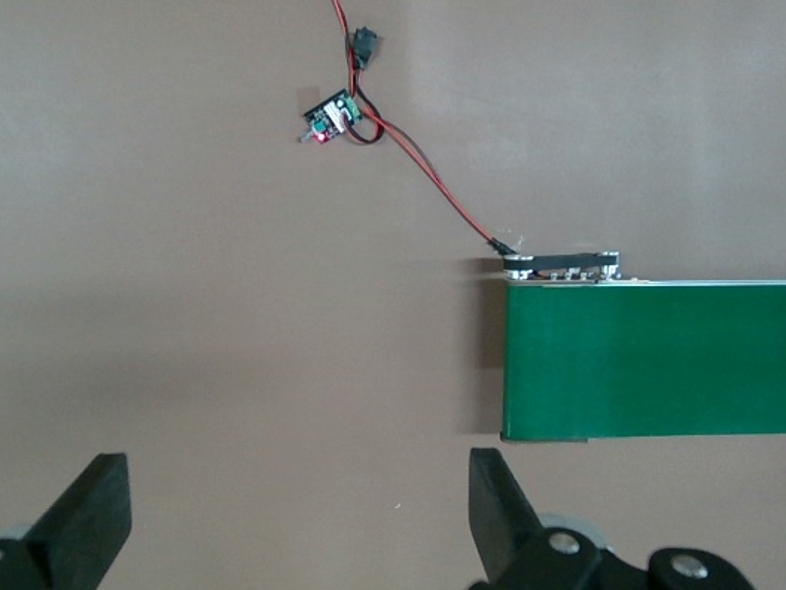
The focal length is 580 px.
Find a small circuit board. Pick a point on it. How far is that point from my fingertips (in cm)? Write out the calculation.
Where the fingertips would meet: pixel (303, 463), depth ≈ 16.4 cm
Small circuit board: pixel (329, 119), depth ≈ 57.4 cm
Forward = object depth − fingertip depth = 57.4 − 16.4 = 41.0 cm
Right of the fingertips ≈ 0.0 cm
Down from the fingertips ≈ -18.6 cm
Straight-line distance = √(forward² + right² + down²) = √(41.0² + 0.0² + (-18.6)²) = 45.0 cm
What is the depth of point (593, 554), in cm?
10.1
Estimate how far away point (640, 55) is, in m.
0.587
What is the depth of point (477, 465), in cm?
14.4
